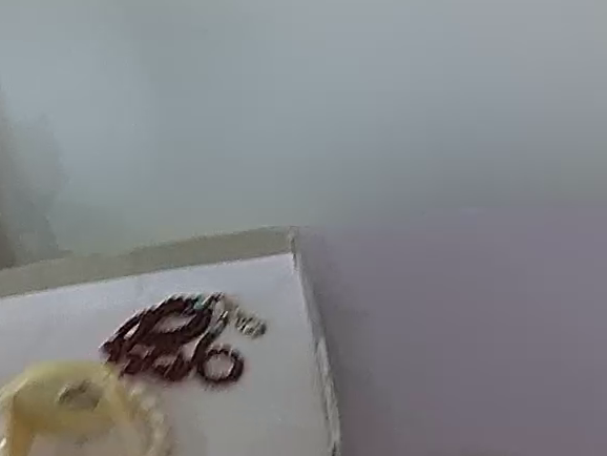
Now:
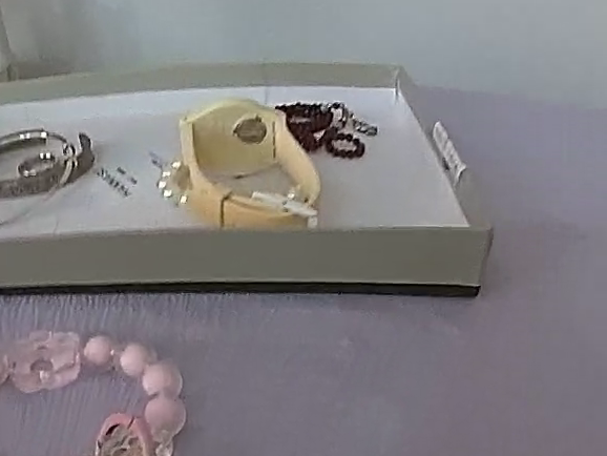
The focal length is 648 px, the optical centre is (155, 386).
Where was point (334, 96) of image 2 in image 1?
[216, 281]
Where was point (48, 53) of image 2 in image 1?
out of view
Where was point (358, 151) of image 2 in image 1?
[234, 373]
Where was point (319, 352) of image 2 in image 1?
out of view
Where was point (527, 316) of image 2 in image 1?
out of view
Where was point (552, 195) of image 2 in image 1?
[485, 404]
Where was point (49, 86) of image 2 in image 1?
out of view
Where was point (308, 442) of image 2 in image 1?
out of view
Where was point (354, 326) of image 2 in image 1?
out of view
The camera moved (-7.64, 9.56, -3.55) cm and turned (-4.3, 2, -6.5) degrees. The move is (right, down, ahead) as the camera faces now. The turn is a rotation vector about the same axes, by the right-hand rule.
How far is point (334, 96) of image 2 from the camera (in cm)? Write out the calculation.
In image 1: (216, 281)
Lens distortion: too large to triangulate
Estimated depth ≈ 33.5 cm
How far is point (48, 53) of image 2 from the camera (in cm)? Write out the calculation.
In image 1: out of view, so can't triangulate
Estimated depth ≈ 72.5 cm
